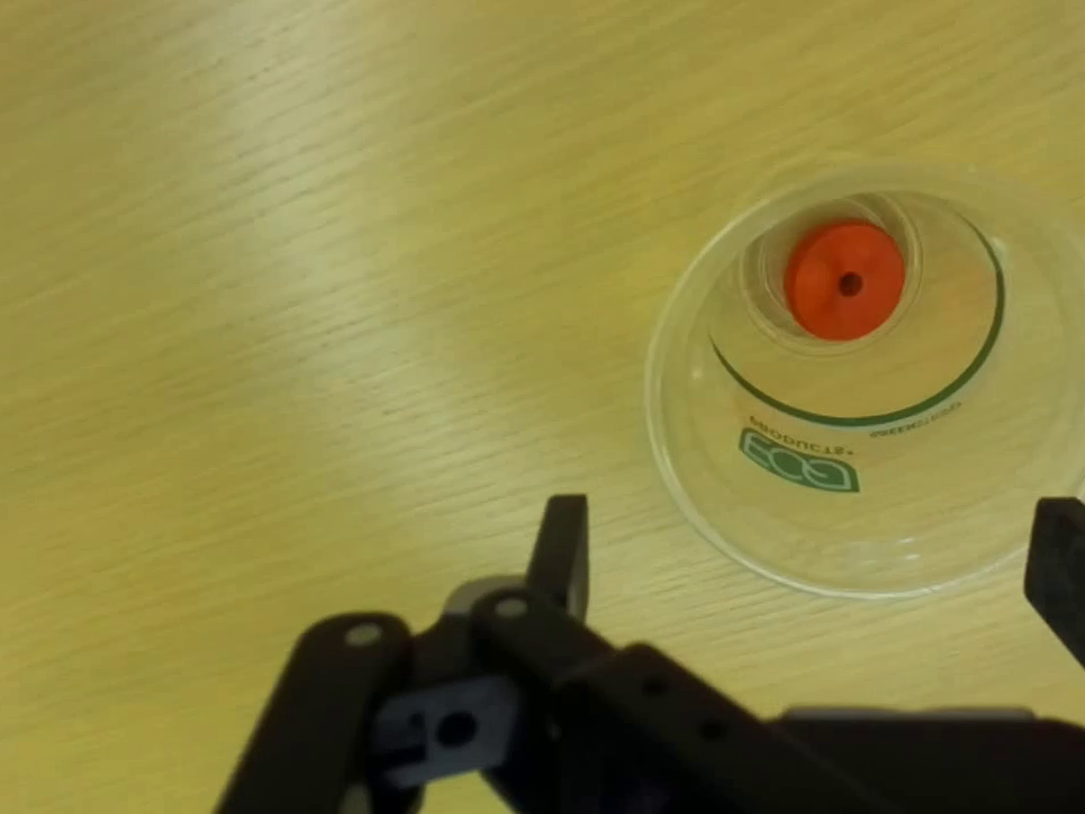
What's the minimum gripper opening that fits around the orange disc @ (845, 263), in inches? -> 1.4 in
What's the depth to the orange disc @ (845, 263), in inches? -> 9.5 in
